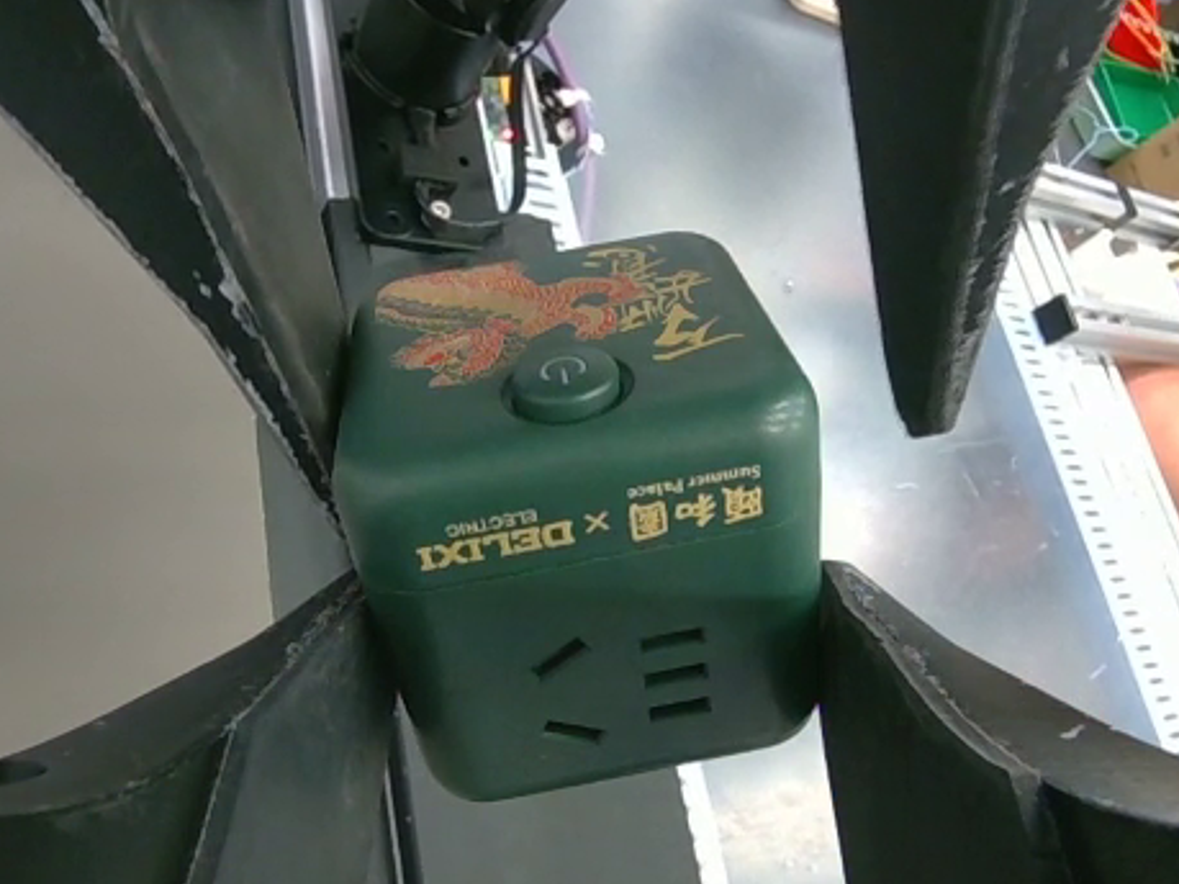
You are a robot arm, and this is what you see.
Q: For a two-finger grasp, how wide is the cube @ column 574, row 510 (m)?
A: 0.054m
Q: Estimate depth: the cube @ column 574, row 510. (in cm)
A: 11.2cm
